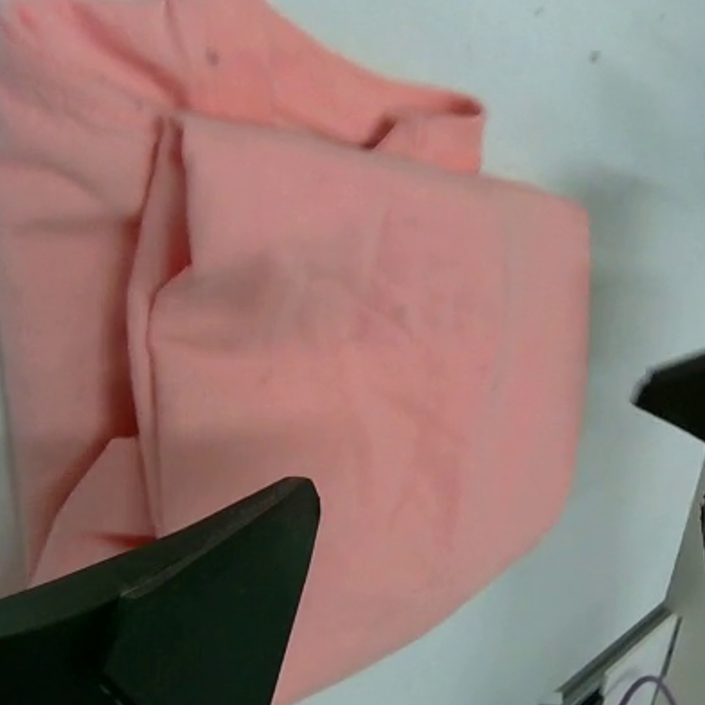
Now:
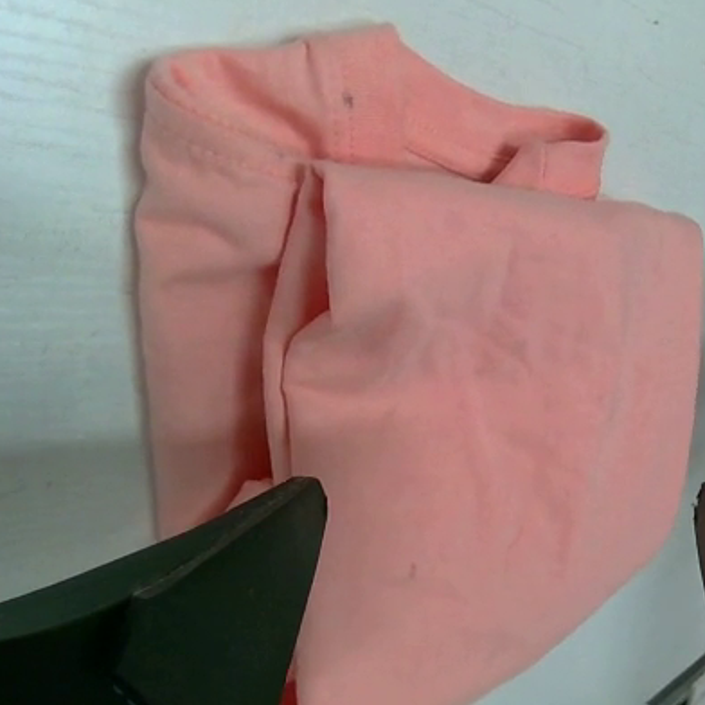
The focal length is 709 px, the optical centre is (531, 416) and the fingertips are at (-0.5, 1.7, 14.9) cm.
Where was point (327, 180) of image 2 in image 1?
[186, 130]
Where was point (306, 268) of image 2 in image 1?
[169, 221]
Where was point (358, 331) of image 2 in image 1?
[225, 287]
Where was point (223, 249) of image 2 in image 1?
[81, 198]
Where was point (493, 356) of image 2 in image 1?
[371, 320]
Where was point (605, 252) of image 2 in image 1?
[484, 224]
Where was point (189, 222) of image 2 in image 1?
[43, 168]
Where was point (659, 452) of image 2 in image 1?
[547, 422]
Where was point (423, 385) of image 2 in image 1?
[298, 346]
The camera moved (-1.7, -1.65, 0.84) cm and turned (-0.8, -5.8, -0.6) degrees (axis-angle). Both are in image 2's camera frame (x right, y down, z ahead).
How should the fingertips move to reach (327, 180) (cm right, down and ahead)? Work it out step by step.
In image 1: (186, 130)
Lens distortion: small
With the camera's turn undone = (186, 130) rotated by (0.8, 5.8, 0.6) degrees = (272, 128)
Parallax in x = 272 - 327 = -55 px
Pixels from centre = 272 - 531 = -259 px
Depth = (focal length × move right - pixels from centre × move ahead) / parallax = (709 × (-1.7) - (-259) × 0.84) / (-55) = (-1205.3 - (-217.56)) / (-55) = -987.74 / (-55) = 18.0 cm
Right of the camera = (x - centre x) × depth / focal length = (327 - 531) × 18.0 / 709 = -5.2 cm
Down from the camera = (y - centre y) × depth / focal length = (180 - 416) × 18.0 / 709 = -6.0 cm
From the fingertips = (right, down, depth) - fingertips = (-5.2, -6.0, 18.0) - (-0.5, 1.7, 14.9) = (-4.7, -7.7, 3.1) cm
Is that point where the fingertips would close? no
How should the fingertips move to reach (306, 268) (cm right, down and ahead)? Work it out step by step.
In image 1: (169, 221)
Lens distortion: small
With the camera's turn undone = (169, 221) rotated by (0.8, 5.8, 0.6) degrees = (256, 216)
Parallax in y = 216 - 268 = -52 px
Pixels from centre = 216 - 416 = -200 px
Depth = (focal length × move down - pixels from centre × move ahead) / parallax = (709 × (-1.65) - (-200) × 0.84) / (-52) = (-1169.85 - (-168)) / (-52) = -1001.85 / (-52) = 19.3 cm
Right of the camera = (x - centre x) × depth / focal length = (306 - 531) × 19.3 / 709 = -6.1 cm
Down from the camera = (y - centre y) × depth / focal length = (268 - 416) × 19.3 / 709 = -4.0 cm
From the fingertips = (right, down, depth) - fingertips = (-6.1, -4.0, 19.3) - (-0.5, 1.7, 14.9) = (-5.6, -5.7, 4.4) cm
Is that point where the fingertips would close? no
